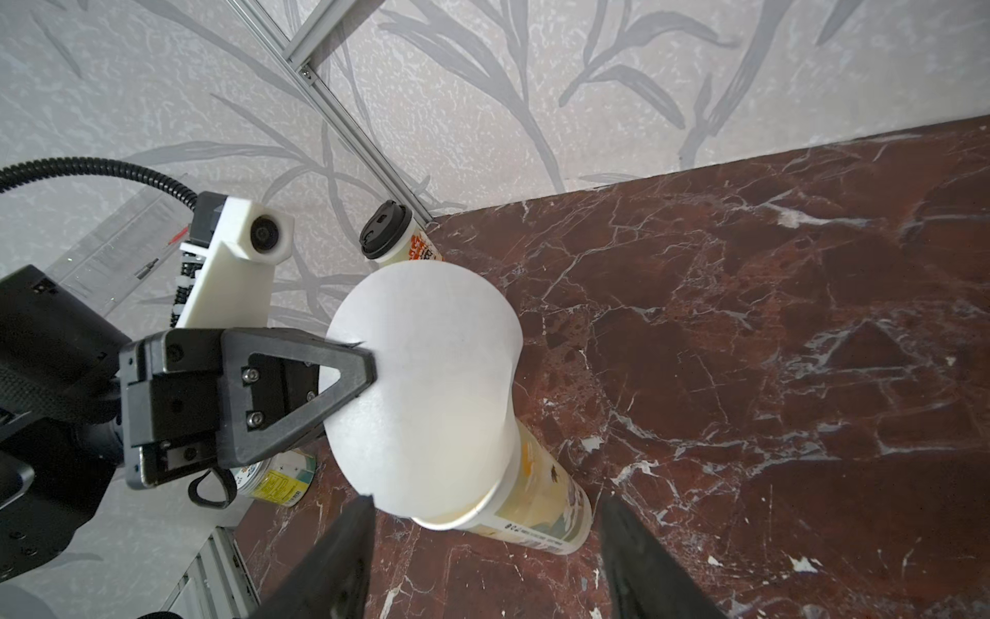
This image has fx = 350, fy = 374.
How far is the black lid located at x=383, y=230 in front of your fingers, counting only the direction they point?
Approximately 39.5 cm.
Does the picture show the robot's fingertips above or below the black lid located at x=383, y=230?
Below.
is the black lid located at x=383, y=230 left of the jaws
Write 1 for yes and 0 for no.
1
